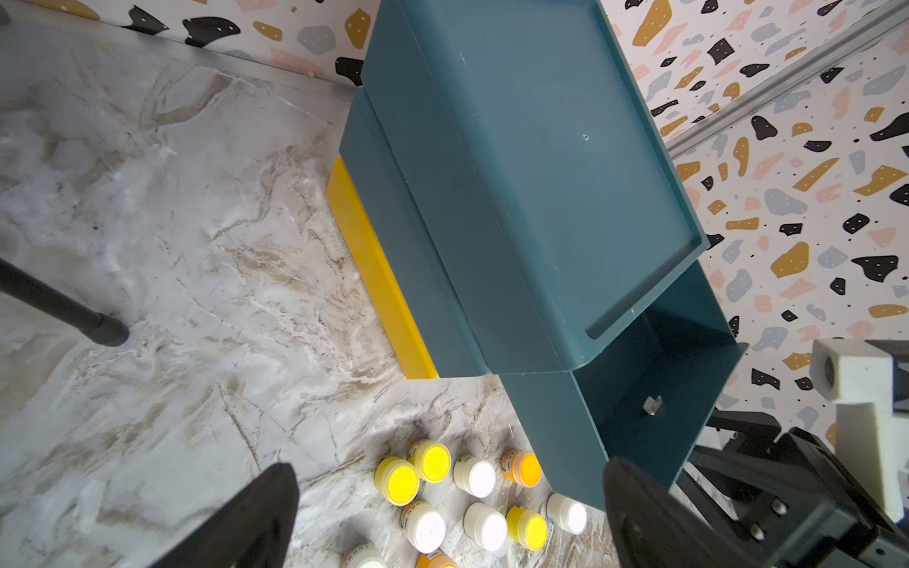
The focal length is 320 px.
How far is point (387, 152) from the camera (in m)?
0.211
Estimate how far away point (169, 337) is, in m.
0.256
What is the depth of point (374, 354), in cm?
33.0
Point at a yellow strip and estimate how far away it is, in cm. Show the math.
Pixel: (345, 204)
Opposite edges: (332, 173), (423, 379)
Apparent size = sqrt((423 - 332)**2 + (379 - 173)**2) = 225 px
True size ~ 19.5 cm
Depth = focal length * true size / apparent size = 320 * 19.5 / 225 = 27.7 cm
